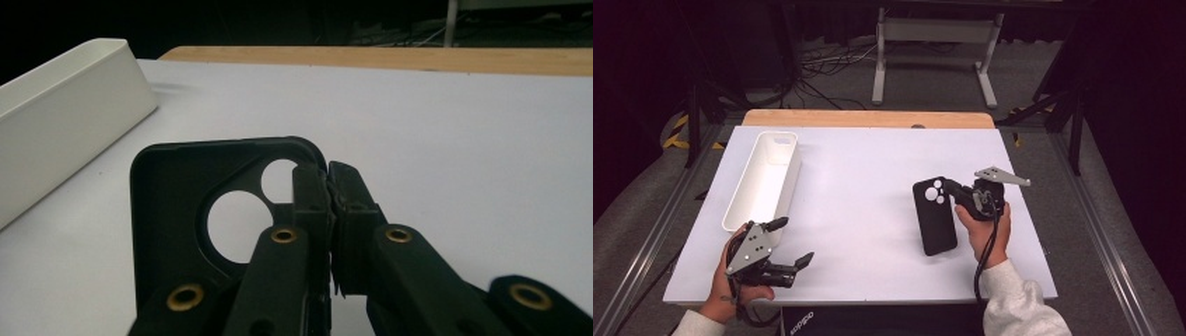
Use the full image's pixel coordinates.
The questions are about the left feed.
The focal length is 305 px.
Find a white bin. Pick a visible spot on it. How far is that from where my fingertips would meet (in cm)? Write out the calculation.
Where the fingertips would meet: pixel (319, 185), depth ≈ 11.2 cm
White bin: pixel (63, 111), depth ≈ 33.4 cm
Forward = object depth − fingertip depth = 33.4 − 11.2 = 22.2 cm
Right of the fingertips ≈ -26.6 cm
Down from the fingertips ≈ -6.9 cm
Straight-line distance = √(forward² + right² + down²) = √(22.2² + (-26.6)² + (-6.9)²) = 35.3 cm
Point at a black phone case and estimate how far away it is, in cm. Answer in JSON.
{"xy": [189, 210], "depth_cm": 12.4}
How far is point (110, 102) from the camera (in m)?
0.374
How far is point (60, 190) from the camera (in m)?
0.348
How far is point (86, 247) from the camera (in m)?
0.276
